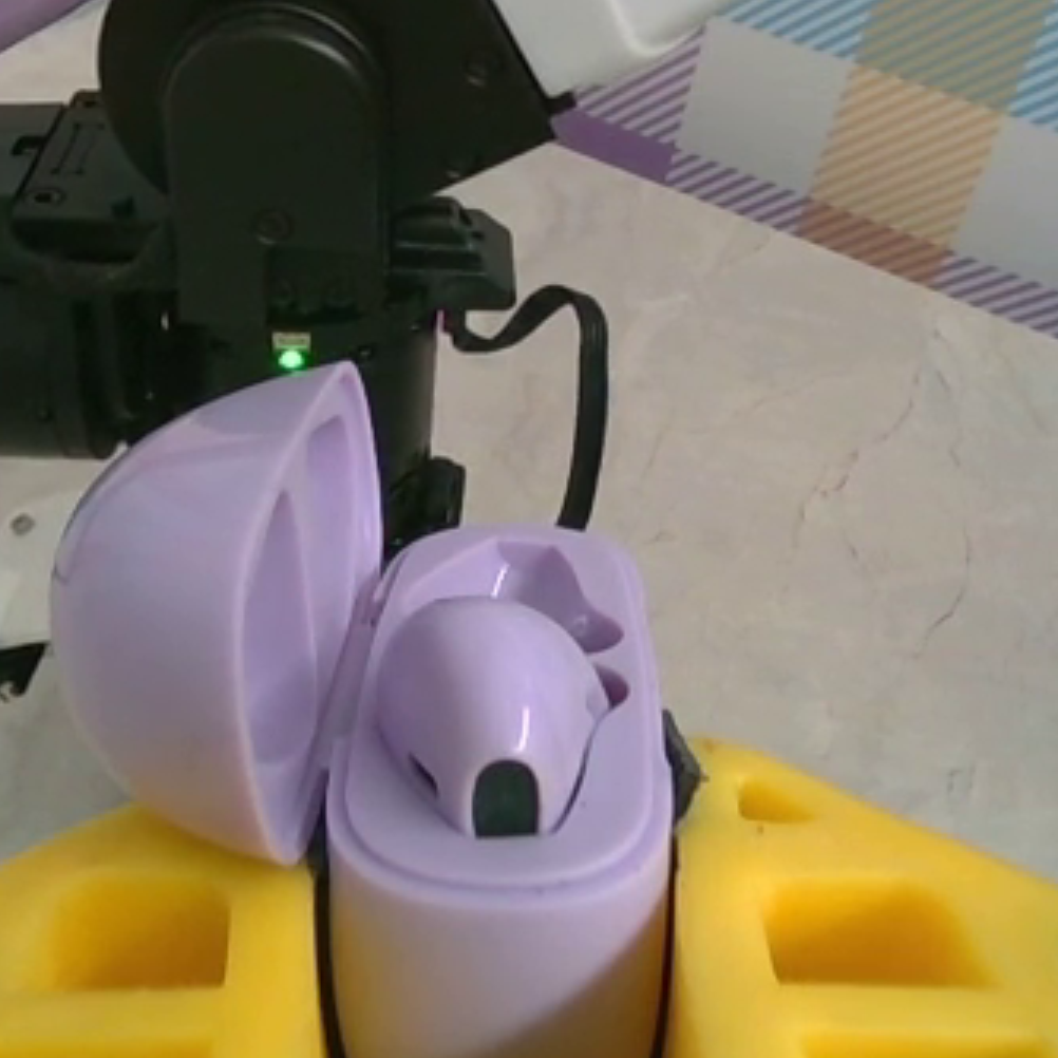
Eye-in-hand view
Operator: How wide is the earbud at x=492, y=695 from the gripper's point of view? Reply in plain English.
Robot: 1.3 centimeters or so.
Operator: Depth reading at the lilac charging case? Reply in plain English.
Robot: It's roughly 6.4 centimeters from the lens.
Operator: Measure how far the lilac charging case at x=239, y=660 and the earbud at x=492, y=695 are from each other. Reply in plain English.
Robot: Around 1.4 centimeters, point to point.
